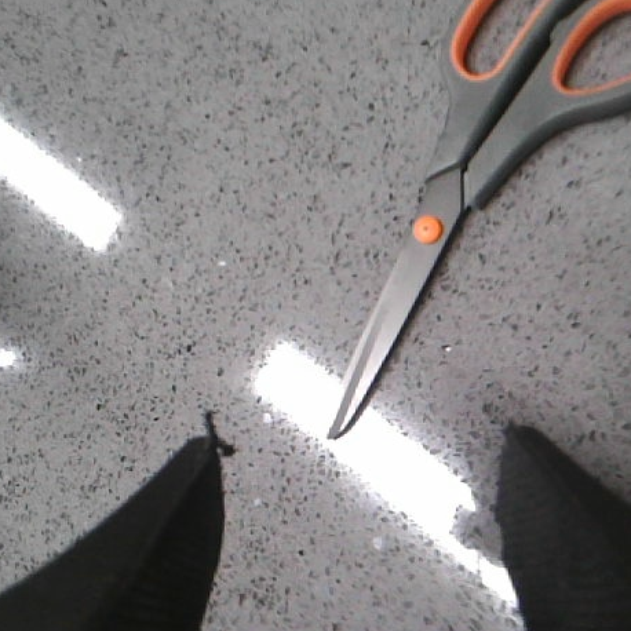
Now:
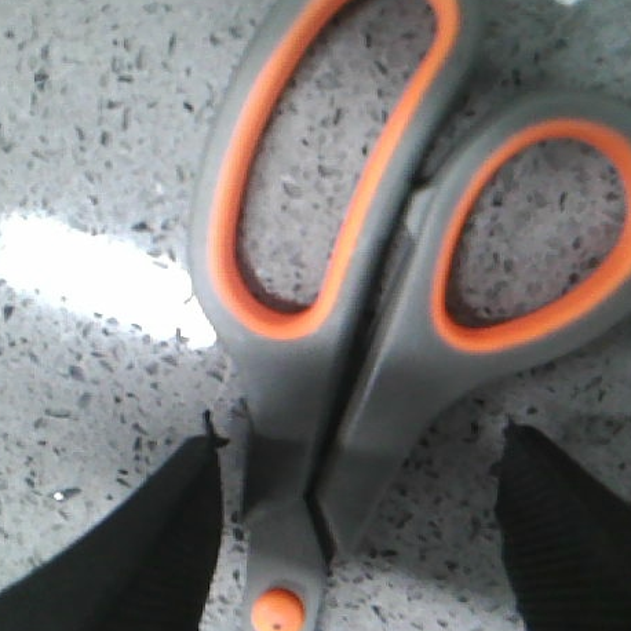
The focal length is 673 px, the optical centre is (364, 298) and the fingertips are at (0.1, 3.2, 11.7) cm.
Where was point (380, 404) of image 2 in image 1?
[512, 119]
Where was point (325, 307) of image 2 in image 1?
[498, 68]
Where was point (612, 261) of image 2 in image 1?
out of view
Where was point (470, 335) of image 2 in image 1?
[570, 89]
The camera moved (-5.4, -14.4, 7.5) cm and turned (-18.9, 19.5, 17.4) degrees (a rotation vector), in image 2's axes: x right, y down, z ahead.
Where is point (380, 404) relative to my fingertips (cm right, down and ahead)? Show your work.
Same point in image 1: (512, 119)
Lens distortion: small
With the camera's turn undone = (512, 119) rotated by (18.9, -19.5, -17.4) degrees = (178, -157)
Disparity in y = -157 − 404 = -561 px
Pixels from centre = -157 − 298 = -455 px
Depth = (focal length × move down − pixels from centre × move ahead) ÷ disparity = (673 × (-14.4) − (-455) × 7.5) ÷ (-561) = (-9691.2 − (-3412.5)) ÷ (-561) = -6278.7 ÷ (-561) = 11.2 cm
Right of the camera = (x − centre x) × depth ÷ focal length = (380 − 364) × 11.2 ÷ 673 = 0.3 cm
Down from the camera = (y − centre y) × depth ÷ focal length = (404 − 298) × 11.2 ÷ 673 = 1.8 cm
From the fingertips = (right, down, depth) − fingertips = (0.3, 1.8, 11.2) − (0.1, 3.2, 11.7) = (0.2, -1.4, -0.5) cm
Between the fingers? maybe
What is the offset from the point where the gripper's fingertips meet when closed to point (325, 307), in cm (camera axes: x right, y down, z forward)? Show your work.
Same point in image 1: (498, 68)
Lens distortion: small
With the camera's turn undone = (498, 68) rotated by (18.9, -19.5, -17.4) degrees = (141, -226)
Disparity in y = -226 − 307 = -533 px
Pixels from centre = -226 − 298 = -524 px
Depth = (focal length × move down − pixels from centre × move ahead) ÷ disparity = (673 × (-14.4) − (-524) × 7.5) ÷ (-533) = (-9691.2 − (-3930)) ÷ (-533) = -5761.2 ÷ (-533) = 10.8 cm
Right of the camera = (x − centre x) × depth ÷ focal length = (325 − 364) × 10.8 ÷ 673 = -0.6 cm
Down from the camera = (y − centre y) × depth ÷ focal length = (307 − 298) × 10.8 ÷ 673 = 0.1 cm
From the fingertips = (right, down, depth) − fingertips = (-0.6, 0.1, 10.8) − (0.1, 3.2, 11.7) = (-0.7, -3.1, -0.9) cm
Between the fingers? no
